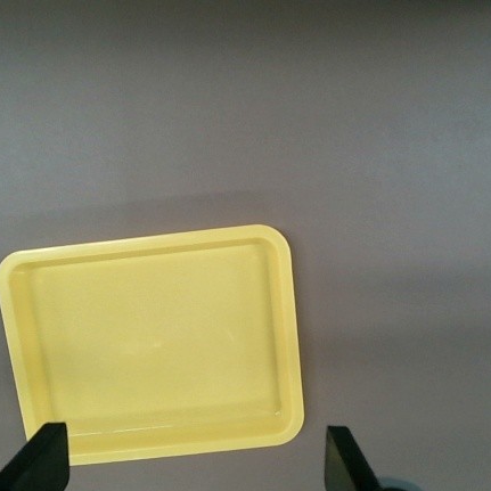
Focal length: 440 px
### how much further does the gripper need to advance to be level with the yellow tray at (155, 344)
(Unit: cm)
36.5 cm

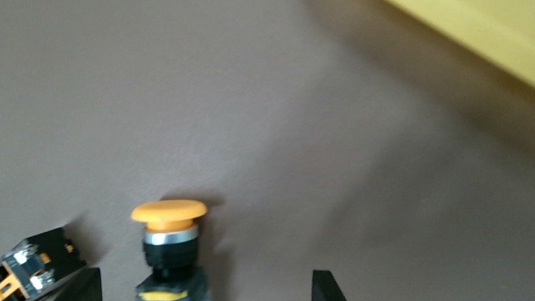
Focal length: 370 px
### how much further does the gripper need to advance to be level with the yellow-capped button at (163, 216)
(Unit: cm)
2.2 cm

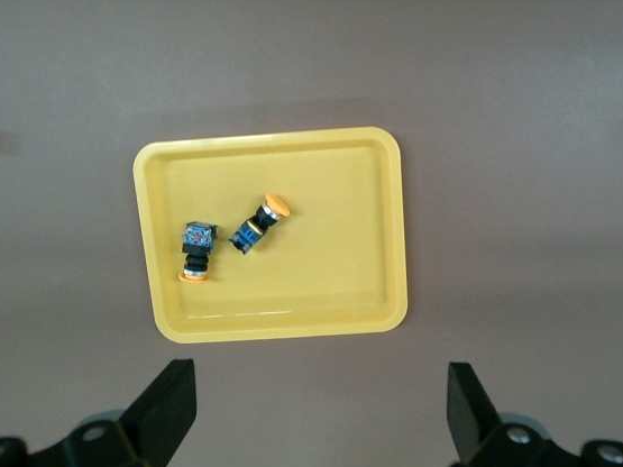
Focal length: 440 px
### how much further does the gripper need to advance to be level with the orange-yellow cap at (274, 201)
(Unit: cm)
38.7 cm

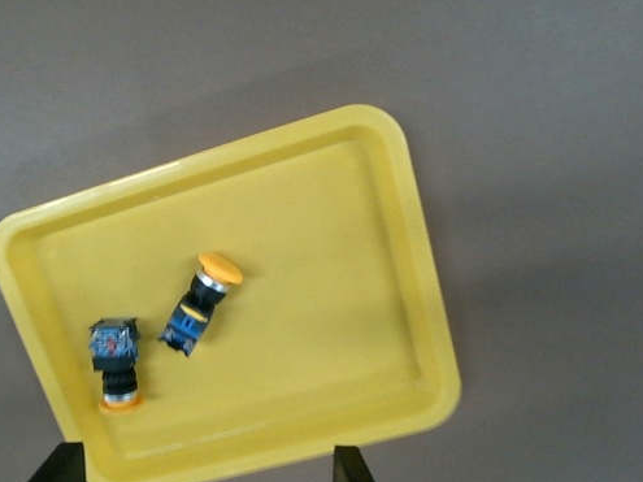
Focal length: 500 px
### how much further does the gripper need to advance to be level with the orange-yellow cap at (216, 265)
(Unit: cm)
22.6 cm

